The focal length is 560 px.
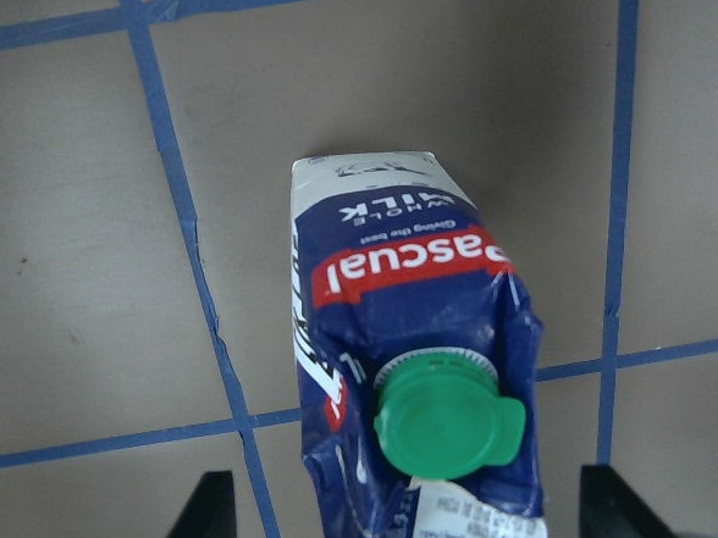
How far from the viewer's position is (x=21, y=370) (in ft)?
1.099

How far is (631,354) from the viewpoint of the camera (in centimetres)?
35.9

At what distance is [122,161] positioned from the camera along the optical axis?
29.0cm

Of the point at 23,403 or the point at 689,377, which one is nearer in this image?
the point at 23,403

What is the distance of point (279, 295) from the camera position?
1.070 ft

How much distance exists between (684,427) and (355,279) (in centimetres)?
35.0

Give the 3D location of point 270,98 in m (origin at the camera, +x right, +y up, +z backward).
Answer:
(-0.044, 0.085, -0.282)

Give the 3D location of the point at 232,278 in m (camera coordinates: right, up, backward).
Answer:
(-0.071, -0.006, -0.320)

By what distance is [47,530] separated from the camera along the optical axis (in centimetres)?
38.6

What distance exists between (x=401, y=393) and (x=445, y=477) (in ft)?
0.085

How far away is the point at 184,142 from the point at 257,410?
171 millimetres

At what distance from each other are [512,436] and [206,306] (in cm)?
23.0

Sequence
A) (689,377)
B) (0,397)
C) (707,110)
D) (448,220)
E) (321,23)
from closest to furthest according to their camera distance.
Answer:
(448,220) → (321,23) → (707,110) → (0,397) → (689,377)

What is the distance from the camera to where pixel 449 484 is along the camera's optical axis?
14.5 cm

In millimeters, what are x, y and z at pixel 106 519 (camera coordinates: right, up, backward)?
(-172, -171, -385)

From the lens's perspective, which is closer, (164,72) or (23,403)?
(164,72)

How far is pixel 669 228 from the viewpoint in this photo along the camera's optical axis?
325mm

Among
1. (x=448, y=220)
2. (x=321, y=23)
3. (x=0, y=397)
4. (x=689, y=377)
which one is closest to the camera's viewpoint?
(x=448, y=220)

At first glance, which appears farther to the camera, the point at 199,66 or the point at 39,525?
the point at 39,525

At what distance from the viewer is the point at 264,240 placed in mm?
312

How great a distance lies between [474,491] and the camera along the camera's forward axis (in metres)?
0.143

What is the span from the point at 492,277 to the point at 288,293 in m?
0.202

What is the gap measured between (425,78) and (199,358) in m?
0.205
